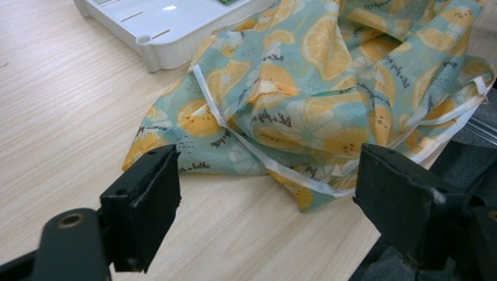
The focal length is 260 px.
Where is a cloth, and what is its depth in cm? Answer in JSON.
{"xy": [329, 75], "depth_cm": 16.4}
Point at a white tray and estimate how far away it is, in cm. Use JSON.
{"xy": [163, 27], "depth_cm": 32.6}
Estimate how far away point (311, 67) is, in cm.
16.0
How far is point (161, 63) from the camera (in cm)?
27.0
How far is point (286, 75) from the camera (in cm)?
15.7
